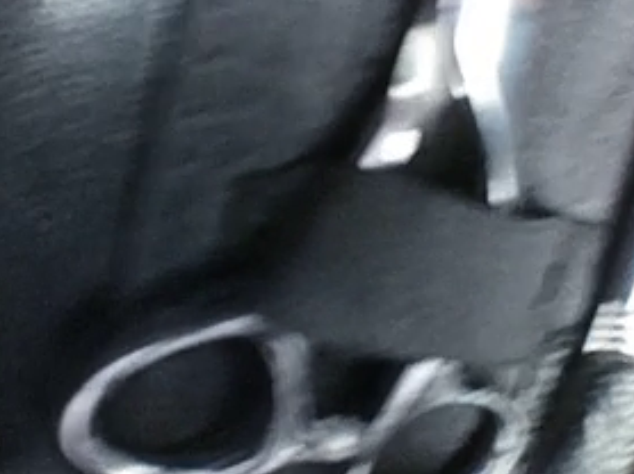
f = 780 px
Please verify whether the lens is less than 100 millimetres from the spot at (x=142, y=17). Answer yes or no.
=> yes
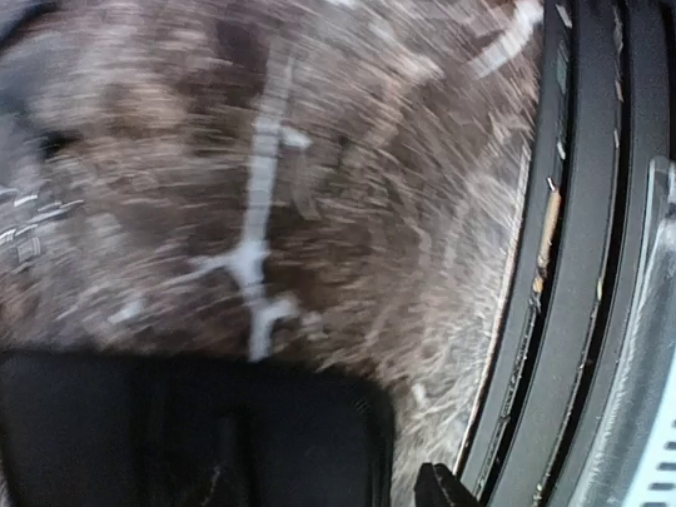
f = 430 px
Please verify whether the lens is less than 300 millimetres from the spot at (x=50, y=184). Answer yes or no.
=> yes
